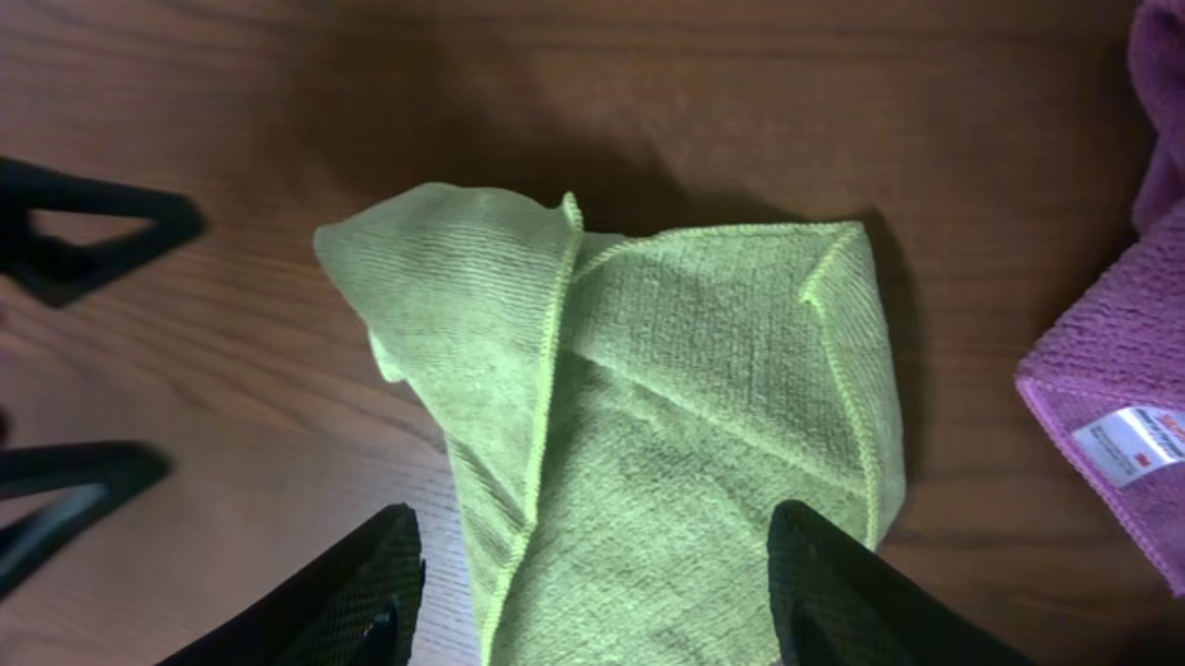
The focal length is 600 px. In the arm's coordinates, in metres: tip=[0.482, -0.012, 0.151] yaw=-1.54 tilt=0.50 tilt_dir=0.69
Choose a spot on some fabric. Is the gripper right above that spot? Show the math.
Fabric: pixel (648, 376)
Where the gripper would land: (703, 410)
Error right in the picture ≈ -0.020 m
Error up in the picture ≈ 0.013 m
Picture right, in the arm's axes = (cos(yaw), sin(yaw)) = (cos(-1.54), sin(-1.54)) = (0.031, -1.000)
Picture up, in the arm's axes = (-sin(yaw), cos(yaw)) = (1.000, 0.031)
Move = error right * picture right + error up * picture up = -0.020 * (0.031, -1.000) + 0.013 * (1.000, 0.031) = (0.012, 0.020) m
Goal = tip + move = (0.482, -0.012) + (0.012, 0.020) = (0.494, 0.008) m
Length of the move = sqrt(0.012^2 + 0.020^2) = 0.023 m
Lined up (within 0.02 m)? 0.023 >= 0.02, so no
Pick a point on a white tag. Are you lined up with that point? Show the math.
White tag: pixel (1134, 443)
Where the gripper would land: (703, 410)
Error right in the picture ≈ 0.133 m
Error up in the picture ≈ -0.003 m
Picture right, in the arm's axes = (cos(yaw), sin(yaw)) = (cos(-1.54), sin(-1.54)) = (0.031, -1.000)
Picture up, in the arm's axes = (-sin(yaw), cos(yaw)) = (1.000, 0.031)
Move = error right * picture right + error up * picture up = 0.133 * (0.031, -1.000) + (-0.003) * (1.000, 0.031) = (0.001, -0.133) m
Goal = tip + move = (0.482, -0.012) + (0.001, -0.133) = (0.483, -0.145) m
Length of the move = sqrt(0.001^2 + (-0.133)^2) = 0.133 m
Lined up (within 0.02 m)? 0.133 >= 0.02, so no
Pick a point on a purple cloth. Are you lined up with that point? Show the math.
Purple cloth: pixel (1104, 363)
Where the gripper would land: (703, 410)
Error right in the picture ≈ 0.112 m
Error up in the picture ≈ 0.024 m
Picture right, in the arm's axes = (cos(yaw), sin(yaw)) = (cos(-1.54), sin(-1.54)) = (0.031, -1.000)
Picture up, in the arm's axes = (-sin(yaw), cos(yaw)) = (1.000, 0.031)
Move = error right * picture right + error up * picture up = 0.112 * (0.031, -1.000) + 0.024 * (1.000, 0.031) = (0.027, -0.111) m
Goal = tip + move = (0.482, -0.012) + (0.027, -0.111) = (0.509, -0.123) m
Length of the move = sqrt(0.027^2 + (-0.111)^2) = 0.114 m
Lined up (within 0.02 m)? 0.114 >= 0.02, so no
